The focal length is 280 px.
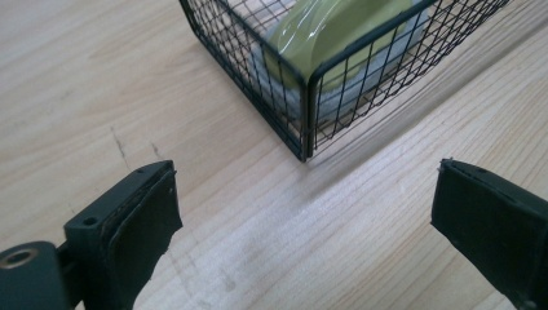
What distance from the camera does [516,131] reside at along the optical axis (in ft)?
0.56

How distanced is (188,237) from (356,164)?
4.33 inches

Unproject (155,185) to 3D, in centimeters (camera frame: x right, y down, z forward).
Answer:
(-3.3, 0.9, 7.8)

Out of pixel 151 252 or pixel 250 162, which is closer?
pixel 151 252

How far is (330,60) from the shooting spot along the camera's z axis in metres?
0.10

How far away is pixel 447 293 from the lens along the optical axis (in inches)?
5.46

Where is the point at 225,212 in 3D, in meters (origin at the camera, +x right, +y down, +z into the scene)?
(-0.028, 0.035, 0.168)

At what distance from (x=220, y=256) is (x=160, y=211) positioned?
3.47 inches

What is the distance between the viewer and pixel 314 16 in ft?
0.55

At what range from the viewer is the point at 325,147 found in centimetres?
17.9

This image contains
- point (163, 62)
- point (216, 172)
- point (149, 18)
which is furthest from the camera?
point (149, 18)

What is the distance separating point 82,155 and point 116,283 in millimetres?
169

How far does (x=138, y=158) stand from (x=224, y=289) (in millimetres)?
103

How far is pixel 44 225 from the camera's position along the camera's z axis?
0.17 meters

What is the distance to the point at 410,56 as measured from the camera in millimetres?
199

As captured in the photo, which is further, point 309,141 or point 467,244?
point 309,141

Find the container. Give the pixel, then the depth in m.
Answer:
(336, 39), 0.168 m

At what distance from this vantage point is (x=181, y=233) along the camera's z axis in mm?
165
